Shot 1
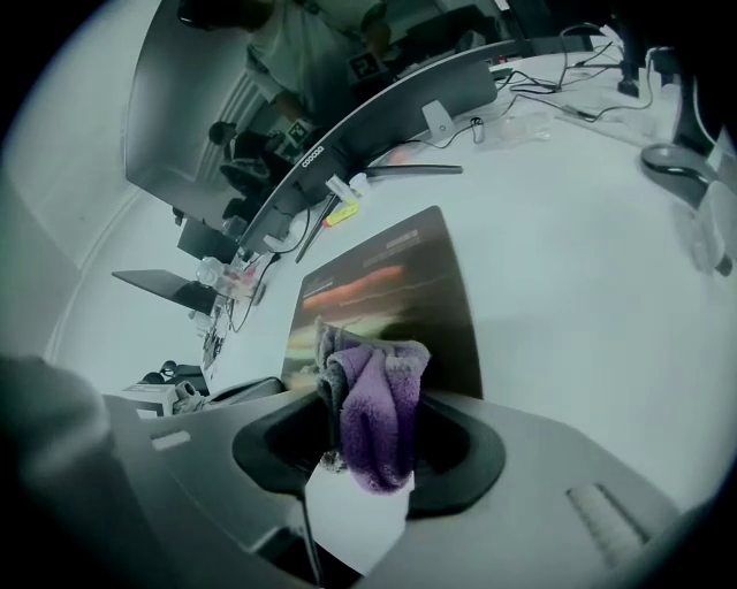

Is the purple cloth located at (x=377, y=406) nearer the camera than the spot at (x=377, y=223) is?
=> Yes.
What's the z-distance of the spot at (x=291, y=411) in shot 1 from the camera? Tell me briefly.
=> Estimated at 65 mm.
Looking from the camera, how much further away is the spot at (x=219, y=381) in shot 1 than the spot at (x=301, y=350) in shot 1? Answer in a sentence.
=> It's 278 mm deeper.
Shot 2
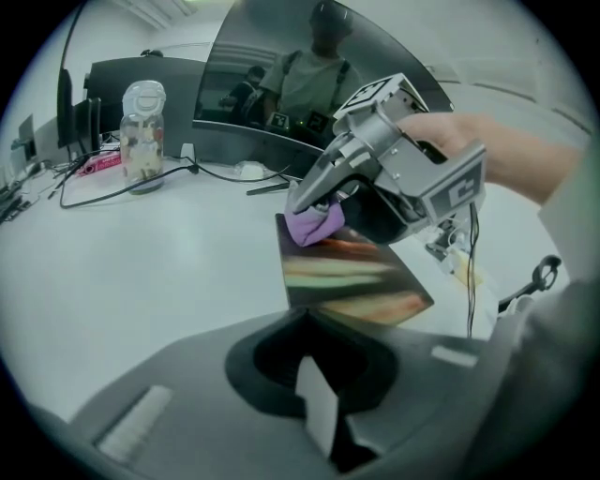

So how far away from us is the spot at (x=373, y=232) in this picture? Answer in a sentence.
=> It's about 148 mm away.
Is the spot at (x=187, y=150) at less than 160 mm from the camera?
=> No.
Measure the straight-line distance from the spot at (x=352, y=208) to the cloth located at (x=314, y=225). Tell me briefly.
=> About 52 mm, straight-line.
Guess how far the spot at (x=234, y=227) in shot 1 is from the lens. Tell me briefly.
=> 399 mm or so.
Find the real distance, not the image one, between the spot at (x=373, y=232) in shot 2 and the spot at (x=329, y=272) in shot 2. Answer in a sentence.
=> It comes to 68 mm.
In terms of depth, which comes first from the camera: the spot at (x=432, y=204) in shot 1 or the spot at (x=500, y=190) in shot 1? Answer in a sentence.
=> It's the spot at (x=500, y=190) in shot 1.
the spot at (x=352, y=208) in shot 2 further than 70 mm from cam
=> Yes.
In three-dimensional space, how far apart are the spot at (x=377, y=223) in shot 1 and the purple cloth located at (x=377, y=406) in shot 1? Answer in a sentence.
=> They're about 209 mm apart.
